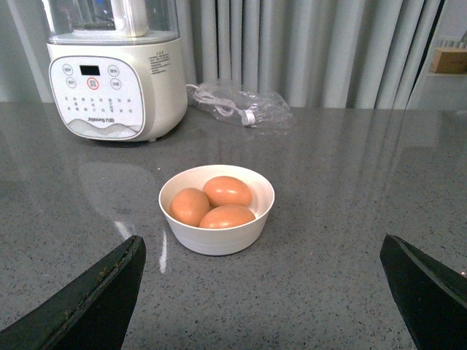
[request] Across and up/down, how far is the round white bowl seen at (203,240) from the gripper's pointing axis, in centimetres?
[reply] 3.7 centimetres to the left, then 11.5 centimetres down
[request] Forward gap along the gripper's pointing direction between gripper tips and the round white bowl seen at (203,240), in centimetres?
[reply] approx. 12.8 centimetres
